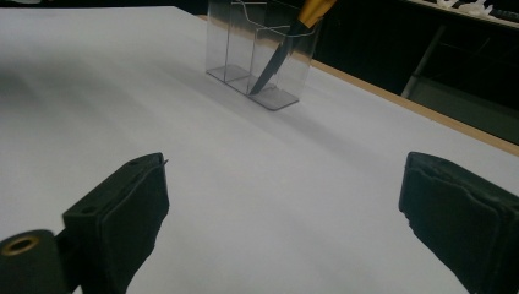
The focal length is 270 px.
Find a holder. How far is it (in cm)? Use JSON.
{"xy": [247, 25], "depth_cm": 28.4}
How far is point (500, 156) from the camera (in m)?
0.322
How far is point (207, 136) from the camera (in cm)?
25.2
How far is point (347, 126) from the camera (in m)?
0.315
